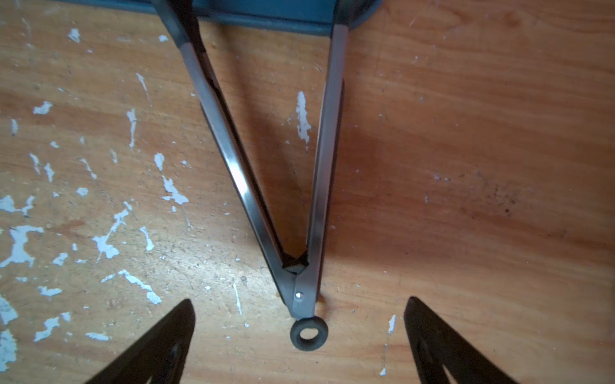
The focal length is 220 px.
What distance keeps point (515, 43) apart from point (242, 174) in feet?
0.589

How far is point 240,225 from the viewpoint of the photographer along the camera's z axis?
0.452 ft

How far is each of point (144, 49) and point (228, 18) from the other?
5.3 centimetres

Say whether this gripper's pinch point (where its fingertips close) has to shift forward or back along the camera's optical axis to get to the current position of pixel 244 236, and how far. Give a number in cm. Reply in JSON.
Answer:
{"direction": "forward", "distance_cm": 4.3}

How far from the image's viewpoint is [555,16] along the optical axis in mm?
131

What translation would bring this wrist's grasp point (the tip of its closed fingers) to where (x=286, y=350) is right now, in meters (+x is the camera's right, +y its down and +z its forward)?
(-0.010, 0.054, 0.052)

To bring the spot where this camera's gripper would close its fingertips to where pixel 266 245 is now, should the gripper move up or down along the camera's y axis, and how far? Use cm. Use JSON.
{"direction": "up", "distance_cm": 2.1}

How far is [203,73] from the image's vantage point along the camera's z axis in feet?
0.329

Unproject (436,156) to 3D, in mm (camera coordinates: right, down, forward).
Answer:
(86, -18, 137)

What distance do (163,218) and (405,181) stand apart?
0.507 feet

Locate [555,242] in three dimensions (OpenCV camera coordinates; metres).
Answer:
(0.171, 0.034, 0.144)

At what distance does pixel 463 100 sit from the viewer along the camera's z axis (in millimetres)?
134

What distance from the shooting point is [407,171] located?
13.7cm

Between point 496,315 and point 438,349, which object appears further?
point 496,315

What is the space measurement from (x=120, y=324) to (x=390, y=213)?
0.621 feet

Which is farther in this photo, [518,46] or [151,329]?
[518,46]

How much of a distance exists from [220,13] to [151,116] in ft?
0.226

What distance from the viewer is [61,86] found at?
0.417 ft

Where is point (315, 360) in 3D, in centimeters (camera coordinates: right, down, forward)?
(1.0, 11.1, 14.8)

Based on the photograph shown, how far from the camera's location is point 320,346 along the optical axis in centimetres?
13.4

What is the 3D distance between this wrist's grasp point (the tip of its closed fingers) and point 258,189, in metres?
0.060

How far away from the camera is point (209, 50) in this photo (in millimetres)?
127

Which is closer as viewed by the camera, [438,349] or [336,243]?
[438,349]

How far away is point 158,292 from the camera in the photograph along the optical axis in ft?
0.459

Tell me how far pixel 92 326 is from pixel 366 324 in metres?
0.182
